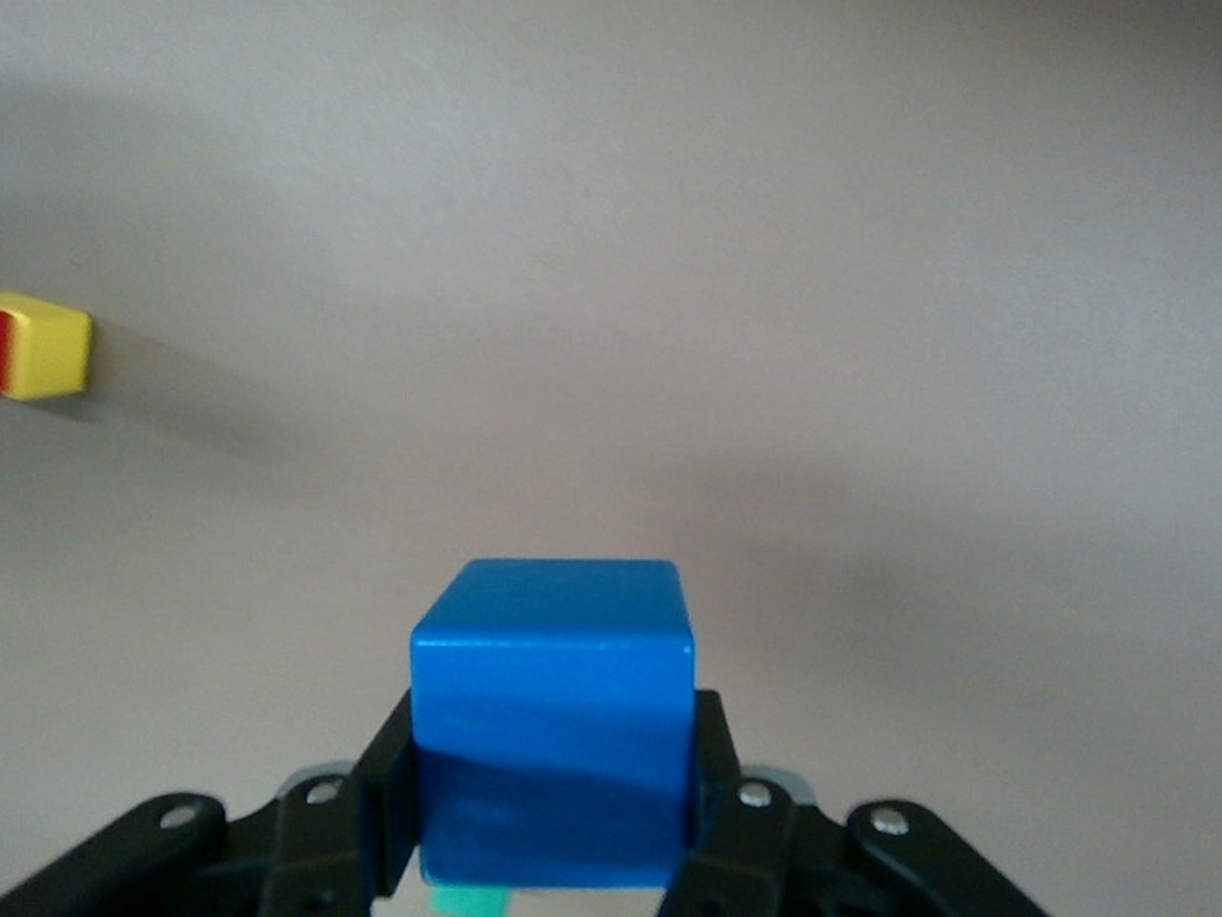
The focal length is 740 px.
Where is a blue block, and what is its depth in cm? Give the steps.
Location: (554, 667)
Endpoints: (413, 724), (692, 724)
Apparent size = 692 - 413 = 279 px
Physical size ≈ 5.1 cm
Depth = focal length × physical size / apparent size = 740 × 5.1 / 279 = 13.5 cm
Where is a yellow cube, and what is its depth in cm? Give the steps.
Location: (44, 335)
Endpoints: (45, 302), (45, 396)
Apparent size = 396 - 302 = 94 px
Physical size ≈ 5.5 cm
Depth = focal length × physical size / apparent size = 740 × 5.5 / 94 = 43.3 cm
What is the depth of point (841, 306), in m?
0.425
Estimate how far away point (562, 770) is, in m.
0.133
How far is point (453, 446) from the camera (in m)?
0.454
